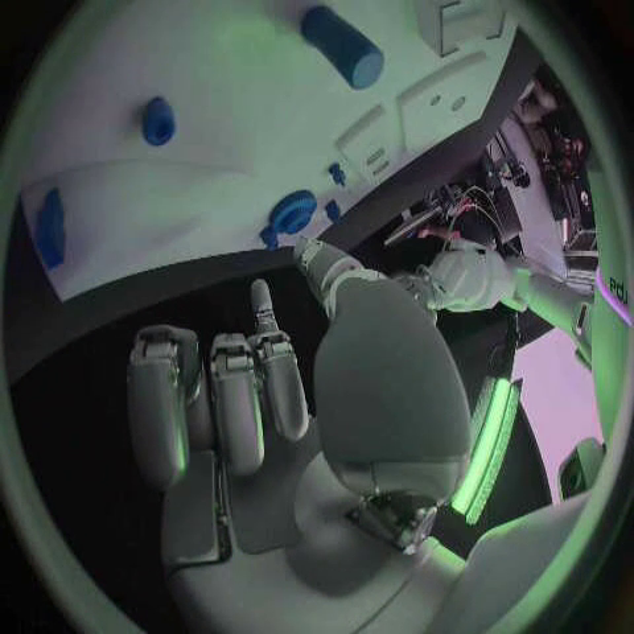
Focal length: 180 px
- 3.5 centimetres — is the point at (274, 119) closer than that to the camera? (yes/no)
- no
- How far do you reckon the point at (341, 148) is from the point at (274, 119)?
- ~7.9 centimetres
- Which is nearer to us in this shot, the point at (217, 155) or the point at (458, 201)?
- the point at (217, 155)
